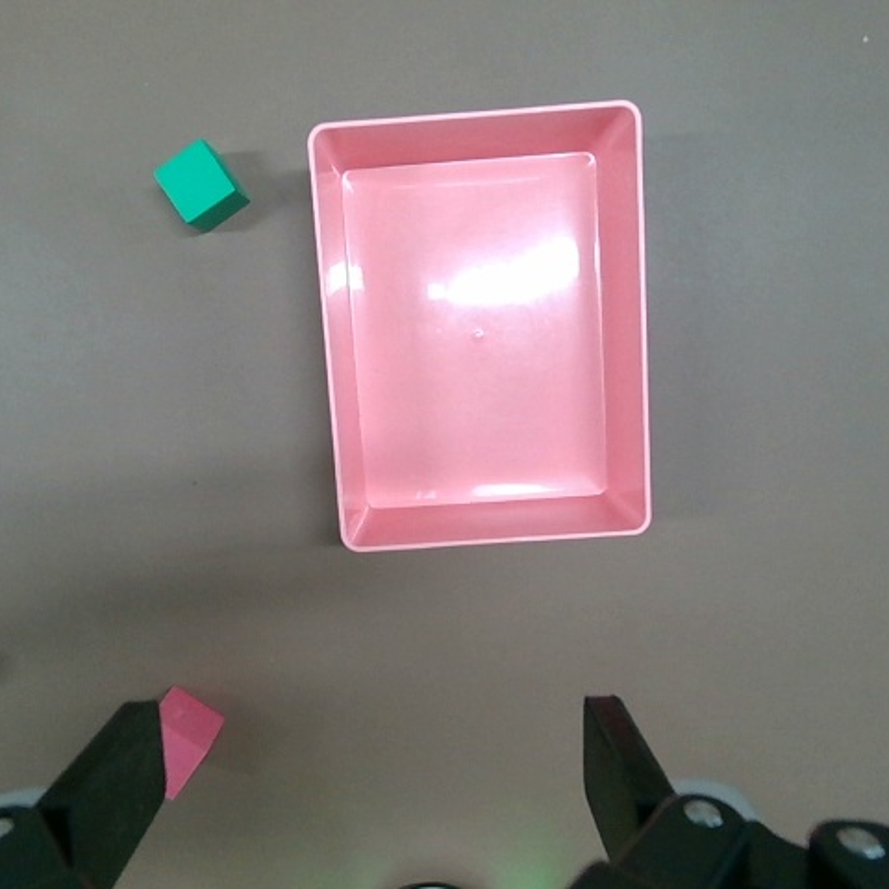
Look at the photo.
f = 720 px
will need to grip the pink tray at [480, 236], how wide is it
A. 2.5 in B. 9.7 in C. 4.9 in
B
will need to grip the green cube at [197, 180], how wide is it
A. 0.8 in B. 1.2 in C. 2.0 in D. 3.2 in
C
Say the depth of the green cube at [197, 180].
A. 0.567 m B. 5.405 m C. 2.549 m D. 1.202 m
A
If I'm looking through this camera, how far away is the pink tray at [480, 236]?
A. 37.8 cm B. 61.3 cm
B
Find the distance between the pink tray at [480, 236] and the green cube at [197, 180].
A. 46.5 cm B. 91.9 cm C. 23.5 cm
C
